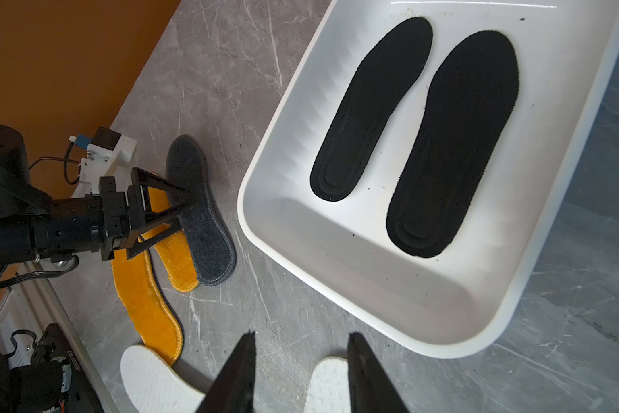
* **camera range to the black insole located at (391,66):** 326 mm
* **real length of the black insole located at (391,66):** 238 mm
